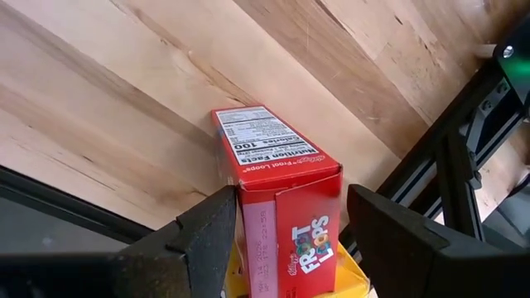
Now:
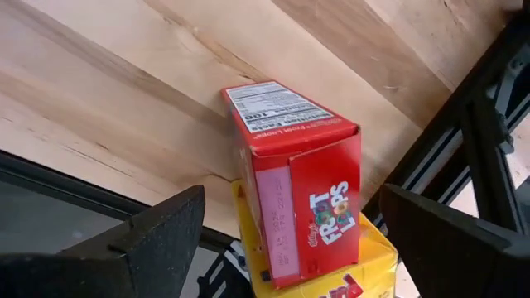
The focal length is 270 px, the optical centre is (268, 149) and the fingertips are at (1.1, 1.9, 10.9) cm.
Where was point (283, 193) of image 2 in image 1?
[267, 225]
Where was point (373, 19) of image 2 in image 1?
[359, 55]
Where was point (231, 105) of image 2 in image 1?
[221, 130]
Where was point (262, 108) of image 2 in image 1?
[251, 137]
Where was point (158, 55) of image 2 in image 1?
[151, 73]
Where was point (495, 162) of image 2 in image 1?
[464, 195]
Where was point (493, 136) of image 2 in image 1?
[464, 171]
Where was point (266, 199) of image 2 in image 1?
[251, 230]
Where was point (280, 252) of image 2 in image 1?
[261, 280]
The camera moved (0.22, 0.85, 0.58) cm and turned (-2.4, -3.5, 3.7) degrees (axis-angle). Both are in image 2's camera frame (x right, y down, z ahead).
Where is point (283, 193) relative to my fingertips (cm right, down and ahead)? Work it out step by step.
Match in image 1: (267, 225)
Lens distortion: small, but the point shifts too little to triangulate reliably
Depth by eye ≈ 10.0 cm
Right of the camera = (x - centre x) · depth / focal length = (283 - 268) · 10.0 / 270 = 0.6 cm
Down from the camera = (y - centre y) · depth / focal length = (193 - 149) · 10.0 / 270 = 1.6 cm
From the fingertips = (right, down, depth) - fingertips = (0.6, 1.6, 10.0) - (1.1, 1.9, 10.9) = (-0.5, -0.3, -0.9) cm
Between the fingers? yes
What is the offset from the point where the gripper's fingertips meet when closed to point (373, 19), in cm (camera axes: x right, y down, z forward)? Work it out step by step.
Match in image 1: (359, 55)
Lens distortion: small, but the point shifts too little to triangulate reliably
Depth by eye ≈ 20.8 cm
Right of the camera = (x - centre x) · depth / focal length = (373 - 268) · 20.8 / 270 = 8.1 cm
Down from the camera = (y - centre y) · depth / focal length = (19 - 149) · 20.8 / 270 = -10.0 cm
From the fingertips = (right, down, depth) - fingertips = (8.1, -10.0, 20.8) - (1.1, 1.9, 10.9) = (7.0, -11.9, 9.9) cm
Between the fingers? no
